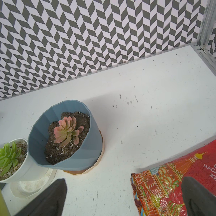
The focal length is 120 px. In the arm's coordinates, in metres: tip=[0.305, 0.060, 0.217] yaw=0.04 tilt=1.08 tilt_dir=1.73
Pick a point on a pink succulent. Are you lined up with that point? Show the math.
Pink succulent: pixel (65, 134)
Going straight down, the gripper lands at: (135, 194)
Gap right in the picture: about -0.123 m
Gap up in the picture: about 0.091 m
Picture right, in the arm's axes = (cos(yaw), sin(yaw)) = (cos(0.04), sin(0.04)) = (0.999, 0.040)
Picture up, in the arm's axes = (-sin(yaw), cos(yaw)) = (-0.040, 0.999)
Move = gap right * picture right + gap up * picture up = -0.123 * (0.999, 0.040) + 0.091 * (-0.040, 0.999) = (-0.127, 0.086) m
Target = tip + move = (0.305, 0.060) + (-0.127, 0.086) = (0.178, 0.146) m
Length of the move = sqrt((-0.127)^2 + 0.086^2) = 0.153 m
Lined up (within 0.02 m)? 0.153 >= 0.02, so no
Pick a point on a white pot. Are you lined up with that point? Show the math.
White pot: pixel (9, 157)
Going straight down, the gripper lands at: (135, 194)
Gap right in the picture: about -0.256 m
Gap up in the picture: about 0.058 m
Picture right, in the arm's axes = (cos(yaw), sin(yaw)) = (cos(0.04), sin(0.04)) = (0.999, 0.040)
Picture up, in the arm's axes = (-sin(yaw), cos(yaw)) = (-0.040, 0.999)
Move = gap right * picture right + gap up * picture up = -0.256 * (0.999, 0.040) + 0.058 * (-0.040, 0.999) = (-0.258, 0.048) m
Target = tip + move = (0.305, 0.060) + (-0.258, 0.048) = (0.047, 0.108) m
Length of the move = sqrt((-0.258)^2 + 0.048^2) = 0.262 m
Lined up (within 0.02 m)? 0.262 >= 0.02, so no
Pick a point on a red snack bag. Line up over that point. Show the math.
Red snack bag: pixel (206, 177)
Going straight down, the gripper lands at: (135, 194)
Gap right in the picture: about 0.127 m
Gap up in the picture: about 0.022 m
Picture right, in the arm's axes = (cos(yaw), sin(yaw)) = (cos(0.04), sin(0.04)) = (0.999, 0.040)
Picture up, in the arm's axes = (-sin(yaw), cos(yaw)) = (-0.040, 0.999)
Move = gap right * picture right + gap up * picture up = 0.127 * (0.999, 0.040) + 0.022 * (-0.040, 0.999) = (0.126, 0.027) m
Target = tip + move = (0.305, 0.060) + (0.126, 0.027) = (0.431, 0.087) m
Length of the move = sqrt(0.126^2 + 0.027^2) = 0.129 m
Lined up already (within 0.02 m)? 0.129 >= 0.02, so no
